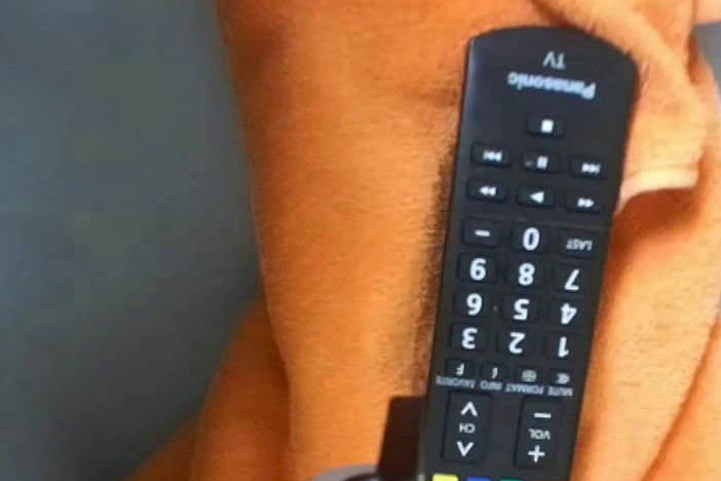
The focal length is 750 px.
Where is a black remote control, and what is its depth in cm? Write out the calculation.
Pixel: (533, 291)
Edges: (439, 292), (596, 313)
Size in the image = √((596 - 439)² + (313 - 292)²) = 158 px
Real size ≈ 4.8 cm
Depth = focal length · real size / size in the image = 750 · 4.8 / 158 = 22.8 cm
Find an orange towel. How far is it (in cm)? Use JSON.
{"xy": [333, 239], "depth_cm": 20.3}
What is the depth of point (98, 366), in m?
0.27
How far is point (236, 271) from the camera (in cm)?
26.6
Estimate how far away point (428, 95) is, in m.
0.21
